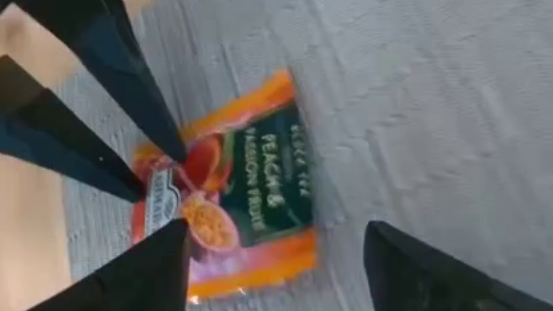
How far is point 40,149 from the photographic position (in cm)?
13.0

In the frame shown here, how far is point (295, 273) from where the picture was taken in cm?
12.2

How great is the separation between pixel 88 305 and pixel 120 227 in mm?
112

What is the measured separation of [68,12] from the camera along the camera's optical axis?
117 millimetres

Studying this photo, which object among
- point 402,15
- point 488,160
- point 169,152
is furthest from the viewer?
point 169,152

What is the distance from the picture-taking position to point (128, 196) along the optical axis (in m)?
0.153

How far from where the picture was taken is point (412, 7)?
0.126 meters

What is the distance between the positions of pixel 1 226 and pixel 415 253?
0.218 m

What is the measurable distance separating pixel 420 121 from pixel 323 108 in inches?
1.14

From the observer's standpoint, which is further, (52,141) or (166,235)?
(52,141)

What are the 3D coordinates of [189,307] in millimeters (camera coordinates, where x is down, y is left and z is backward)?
(51, 29, -142)

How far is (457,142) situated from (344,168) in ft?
0.098

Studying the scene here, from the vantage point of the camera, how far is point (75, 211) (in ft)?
0.609

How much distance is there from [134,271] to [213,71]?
101mm

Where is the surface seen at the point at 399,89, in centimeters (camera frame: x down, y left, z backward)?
(-1.8, -3.3, -12.2)

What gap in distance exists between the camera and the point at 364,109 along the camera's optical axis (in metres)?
0.126

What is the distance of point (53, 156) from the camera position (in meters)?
0.133

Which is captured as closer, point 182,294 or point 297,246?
point 182,294

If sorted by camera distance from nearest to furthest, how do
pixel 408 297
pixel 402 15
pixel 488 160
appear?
pixel 408 297 → pixel 488 160 → pixel 402 15

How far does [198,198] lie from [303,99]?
0.047 metres

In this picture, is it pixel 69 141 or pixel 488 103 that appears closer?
pixel 488 103

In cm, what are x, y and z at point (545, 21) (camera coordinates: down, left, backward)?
(-3.1, -6.3, -10.8)

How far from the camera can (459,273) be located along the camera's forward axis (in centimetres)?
7.8
